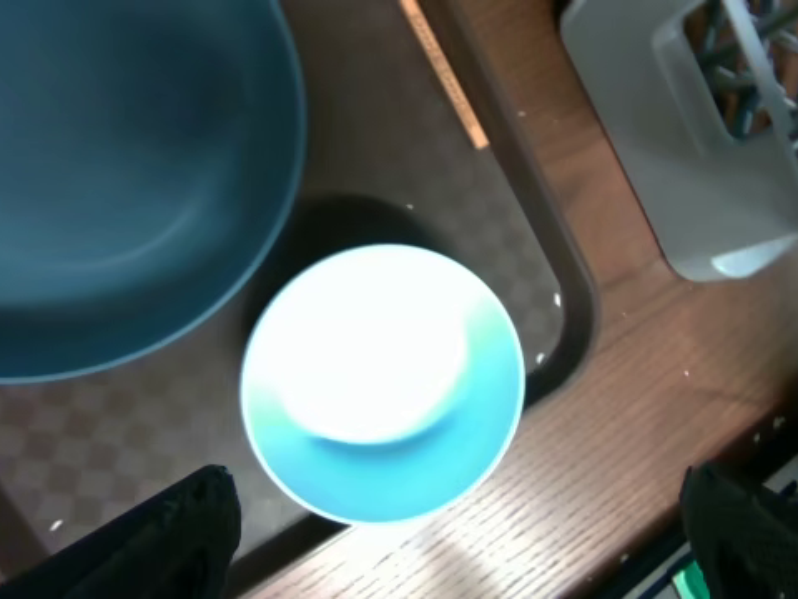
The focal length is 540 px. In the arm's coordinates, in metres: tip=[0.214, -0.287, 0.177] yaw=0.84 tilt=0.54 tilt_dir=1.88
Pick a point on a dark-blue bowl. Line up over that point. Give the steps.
Dark-blue bowl: at (88, 167)
Going straight down, the gripper lands at: (351, 368)
Offset right in the image: about -0.114 m
Offset up in the image: about 0.091 m
Image right, in the arm's axes = (cos(yaw), sin(yaw)) = (cos(0.84), sin(0.84)) = (0.667, 0.745)
Image up, in the arm's axes = (-sin(yaw), cos(yaw)) = (-0.745, 0.667)
Move = offset right * image right + offset up * image up = -0.114 * (0.667, 0.745) + 0.091 * (-0.745, 0.667) = (-0.144, -0.024) m
New position = tip + move = (0.214, -0.287) + (-0.144, -0.024) = (0.070, -0.311) m
Distance to move = sqrt((-0.144)^2 + (-0.024)^2) = 0.146 m
Lined up before moving (within 0.02 m)? 0.146 >= 0.02, so no
